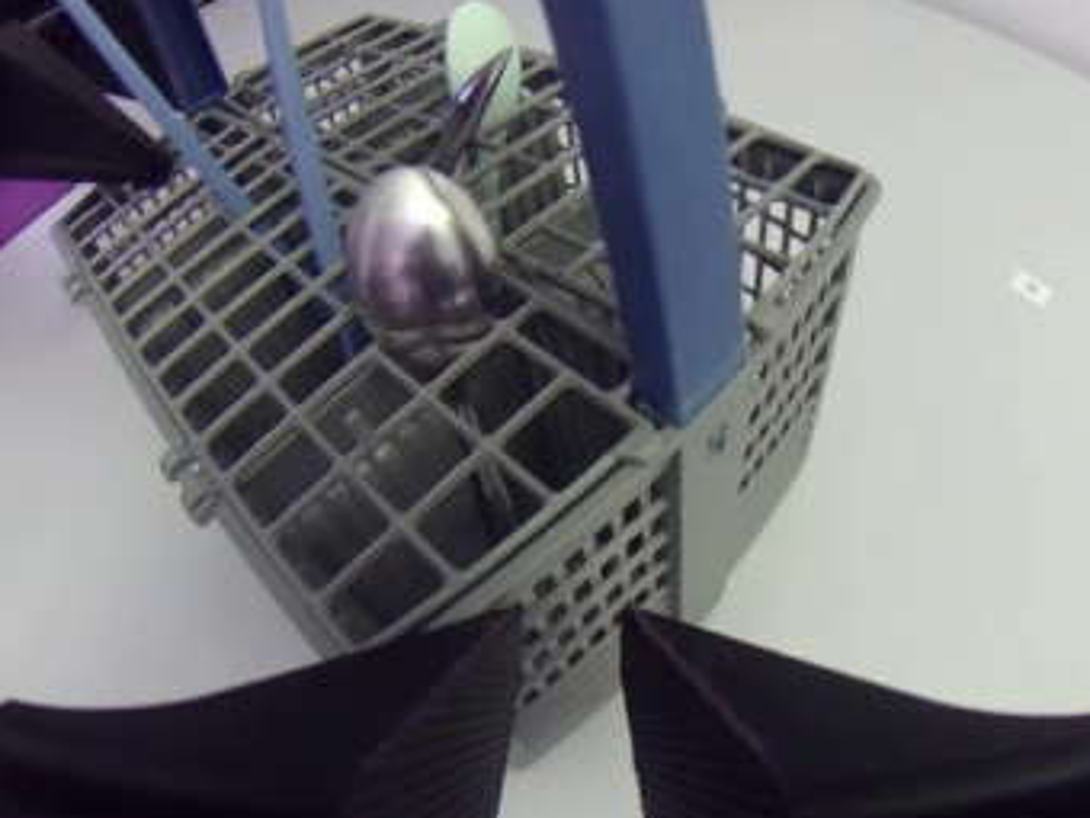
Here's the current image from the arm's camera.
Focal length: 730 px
Question: Along the viewing direction, how far away is the spoon?
Answer: The spoon has a depth from the camera of 0.123 metres.

Question: Jaw opening for the spoon?
Answer: To fit around the spoon, the fingers should spread 0.028 metres.

